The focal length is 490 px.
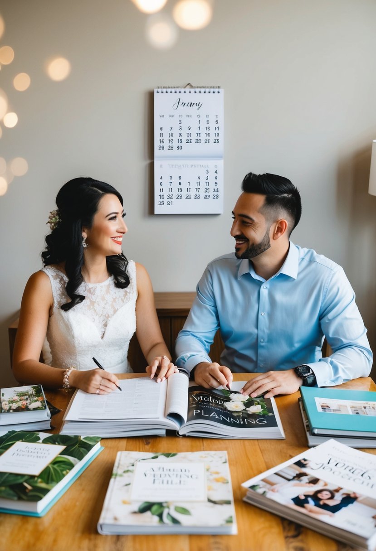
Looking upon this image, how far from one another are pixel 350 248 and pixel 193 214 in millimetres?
903

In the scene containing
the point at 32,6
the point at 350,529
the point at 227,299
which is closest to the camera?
the point at 350,529

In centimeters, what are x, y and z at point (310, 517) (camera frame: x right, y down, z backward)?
(22, 43, -88)

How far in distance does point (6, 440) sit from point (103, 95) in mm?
1998

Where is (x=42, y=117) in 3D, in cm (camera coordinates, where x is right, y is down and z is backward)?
(-77, -84, -263)

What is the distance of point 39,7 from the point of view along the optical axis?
252cm

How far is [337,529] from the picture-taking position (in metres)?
0.86

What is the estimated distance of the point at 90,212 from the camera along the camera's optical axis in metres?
1.94

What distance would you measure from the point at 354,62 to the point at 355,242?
0.95 meters

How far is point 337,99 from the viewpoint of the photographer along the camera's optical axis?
264 centimetres

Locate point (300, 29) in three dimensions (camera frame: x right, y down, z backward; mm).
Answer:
(580, -1276, -2559)

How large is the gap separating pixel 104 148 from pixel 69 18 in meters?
0.67

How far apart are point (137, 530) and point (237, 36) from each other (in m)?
2.41

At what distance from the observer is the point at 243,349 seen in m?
1.93

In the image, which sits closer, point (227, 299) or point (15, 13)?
point (227, 299)

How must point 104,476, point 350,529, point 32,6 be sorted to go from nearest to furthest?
point 350,529
point 104,476
point 32,6

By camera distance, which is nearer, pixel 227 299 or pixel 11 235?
pixel 227 299

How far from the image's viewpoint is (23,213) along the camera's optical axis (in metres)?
2.71

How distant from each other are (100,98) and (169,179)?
56 cm

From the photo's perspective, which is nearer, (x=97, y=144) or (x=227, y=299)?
(x=227, y=299)

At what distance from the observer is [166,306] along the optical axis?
2.47 metres

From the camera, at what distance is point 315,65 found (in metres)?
2.60

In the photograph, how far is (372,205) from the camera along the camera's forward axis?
274 cm
